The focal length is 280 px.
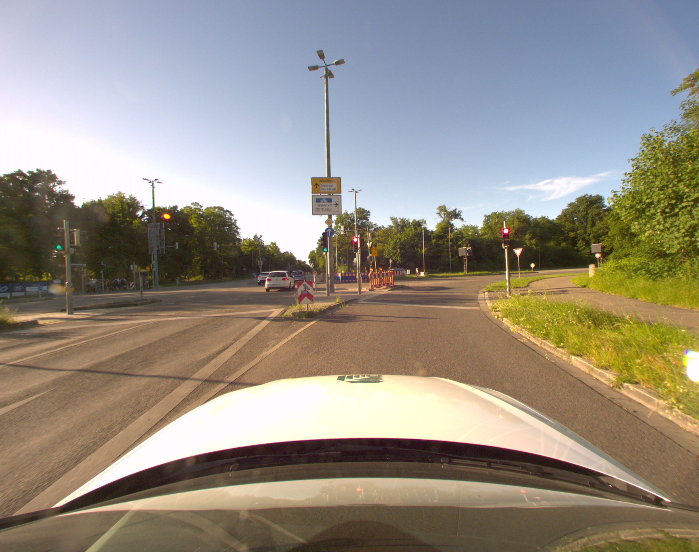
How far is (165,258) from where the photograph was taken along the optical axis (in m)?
54.4

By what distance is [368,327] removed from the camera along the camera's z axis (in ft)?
23.2

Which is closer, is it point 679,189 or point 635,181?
point 679,189

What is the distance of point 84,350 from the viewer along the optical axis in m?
5.59

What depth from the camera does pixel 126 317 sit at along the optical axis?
974 centimetres

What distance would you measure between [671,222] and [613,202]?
3300 mm

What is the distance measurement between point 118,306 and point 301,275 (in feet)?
68.8

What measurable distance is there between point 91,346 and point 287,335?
3952mm

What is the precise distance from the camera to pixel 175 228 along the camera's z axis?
5819 cm

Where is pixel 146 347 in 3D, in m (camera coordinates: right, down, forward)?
(-4.05, 1.41, 5.72)

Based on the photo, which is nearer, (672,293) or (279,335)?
(279,335)

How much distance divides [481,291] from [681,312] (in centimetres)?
887

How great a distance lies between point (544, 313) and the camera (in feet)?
21.3

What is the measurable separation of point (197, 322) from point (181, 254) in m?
59.9

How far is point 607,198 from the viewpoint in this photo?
12.0 m

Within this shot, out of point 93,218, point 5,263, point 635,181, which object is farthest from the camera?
point 93,218

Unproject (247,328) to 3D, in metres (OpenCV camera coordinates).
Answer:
(-2.62, 1.33, 7.31)

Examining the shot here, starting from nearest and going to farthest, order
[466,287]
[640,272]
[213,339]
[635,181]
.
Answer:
[213,339], [635,181], [640,272], [466,287]

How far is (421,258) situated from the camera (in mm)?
64623

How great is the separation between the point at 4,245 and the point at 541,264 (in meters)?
101

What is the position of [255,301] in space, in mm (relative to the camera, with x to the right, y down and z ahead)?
(-4568, 1213, 13719)

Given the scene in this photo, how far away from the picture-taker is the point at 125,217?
179 feet
